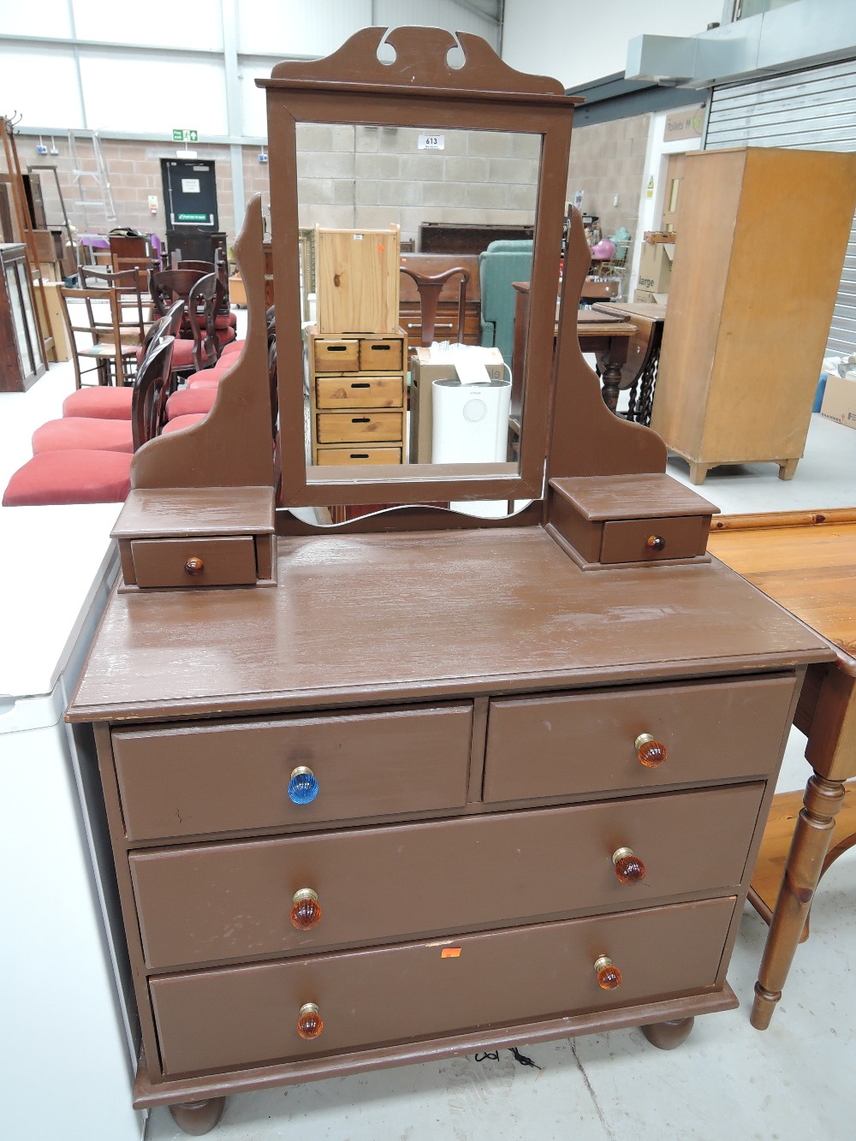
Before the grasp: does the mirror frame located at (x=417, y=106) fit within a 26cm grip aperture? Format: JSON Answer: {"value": false}
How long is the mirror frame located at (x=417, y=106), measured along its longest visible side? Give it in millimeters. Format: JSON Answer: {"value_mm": 715}
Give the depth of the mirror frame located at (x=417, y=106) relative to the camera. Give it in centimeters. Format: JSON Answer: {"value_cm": 161}
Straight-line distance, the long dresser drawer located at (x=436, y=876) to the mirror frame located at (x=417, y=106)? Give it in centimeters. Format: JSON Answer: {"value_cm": 113}
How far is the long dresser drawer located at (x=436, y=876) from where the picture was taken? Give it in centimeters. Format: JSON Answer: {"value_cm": 156}
